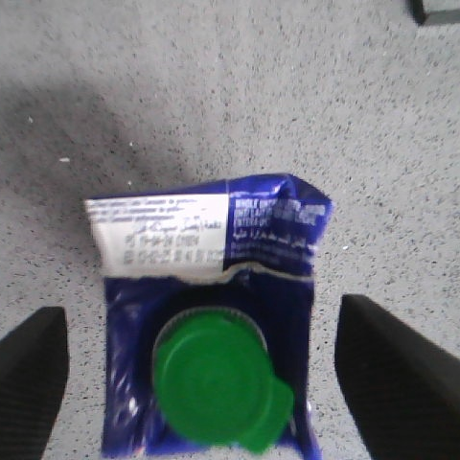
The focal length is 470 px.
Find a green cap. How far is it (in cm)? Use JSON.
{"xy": [220, 395], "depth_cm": 11.8}
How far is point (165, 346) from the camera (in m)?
0.123
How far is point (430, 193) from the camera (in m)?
0.321
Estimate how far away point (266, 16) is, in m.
0.354
